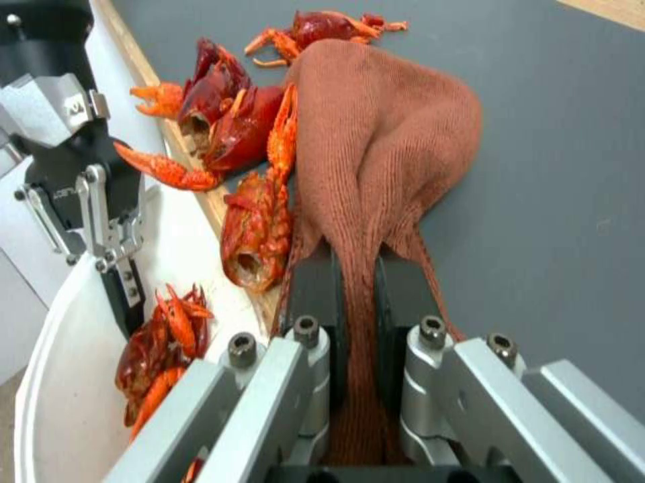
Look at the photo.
The real-world distance between the rust-brown towel near x=376, y=141 and the spot at x=41, y=303 is approximately 110 centimeters.
The real-world distance between the spot at x=398, y=363 and the white container near x=60, y=349 is approximately 23 centimeters.
The real-world distance between the spot at x=344, y=157 and the spot at x=404, y=253 is approximately 4 centimeters.
The real-world distance between the spot at x=117, y=306 and the spot at x=328, y=273 is approximately 21 centimeters.
The camera sees the rust-brown towel near x=376, y=141 at a depth of 14 centimeters.
